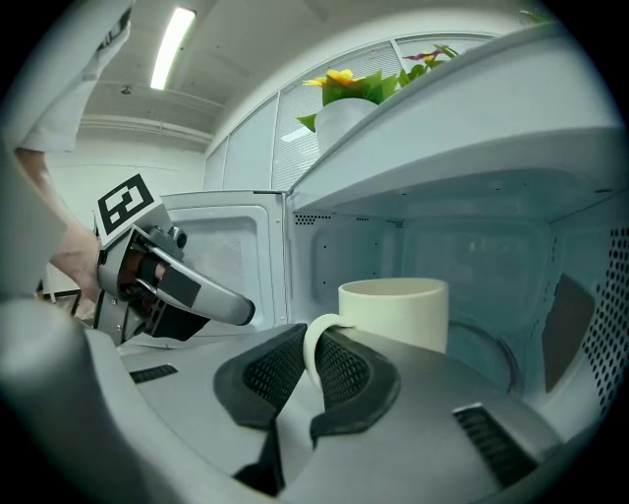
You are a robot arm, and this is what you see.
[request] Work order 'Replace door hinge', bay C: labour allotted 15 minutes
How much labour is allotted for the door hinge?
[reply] 15 minutes
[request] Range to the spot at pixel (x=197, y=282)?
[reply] 9.5 cm
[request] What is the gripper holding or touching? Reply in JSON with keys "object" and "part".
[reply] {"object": "mug", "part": "handle"}
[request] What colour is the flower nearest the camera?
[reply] The nearest flower is yellow.
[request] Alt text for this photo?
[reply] A gripper at a cream mug's handle inside an open microwave, with potted flowers on top.
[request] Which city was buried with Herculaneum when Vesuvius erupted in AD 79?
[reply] Pompeii
